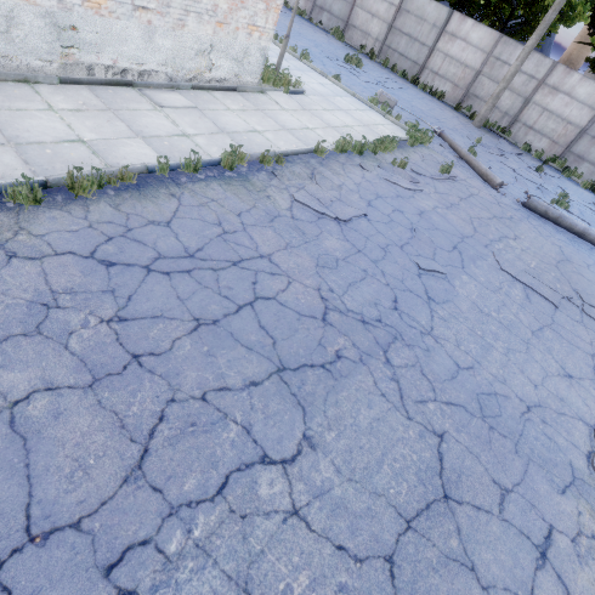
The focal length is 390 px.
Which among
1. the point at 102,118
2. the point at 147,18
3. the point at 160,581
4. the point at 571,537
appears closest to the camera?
the point at 160,581

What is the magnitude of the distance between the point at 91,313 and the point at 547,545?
5370 millimetres

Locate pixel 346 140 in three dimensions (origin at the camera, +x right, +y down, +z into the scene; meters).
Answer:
(1.27, -4.09, 9.77)

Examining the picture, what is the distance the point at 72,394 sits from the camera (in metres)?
3.53

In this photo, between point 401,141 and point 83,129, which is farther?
point 401,141

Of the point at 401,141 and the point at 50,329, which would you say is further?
the point at 401,141

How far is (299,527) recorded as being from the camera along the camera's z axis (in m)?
3.49

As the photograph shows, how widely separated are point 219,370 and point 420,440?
2435mm

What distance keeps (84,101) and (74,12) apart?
4.93 feet

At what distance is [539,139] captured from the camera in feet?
61.6

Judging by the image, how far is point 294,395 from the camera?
4373mm

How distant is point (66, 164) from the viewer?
18.4ft

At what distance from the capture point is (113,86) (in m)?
7.81

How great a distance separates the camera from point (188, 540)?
3.14m

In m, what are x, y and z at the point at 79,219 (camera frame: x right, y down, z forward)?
(-2.82, -1.03, 4.97)

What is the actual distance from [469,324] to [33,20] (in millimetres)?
9030

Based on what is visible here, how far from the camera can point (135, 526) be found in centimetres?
307

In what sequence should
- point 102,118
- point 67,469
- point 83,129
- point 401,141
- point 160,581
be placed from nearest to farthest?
1. point 160,581
2. point 67,469
3. point 83,129
4. point 102,118
5. point 401,141

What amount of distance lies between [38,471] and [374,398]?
3.36 meters

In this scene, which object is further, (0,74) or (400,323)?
(0,74)

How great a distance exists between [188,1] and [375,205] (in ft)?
19.4

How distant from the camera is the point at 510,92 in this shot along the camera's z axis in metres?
18.8

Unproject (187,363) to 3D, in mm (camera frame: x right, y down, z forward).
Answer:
(-1156, 678, 4146)
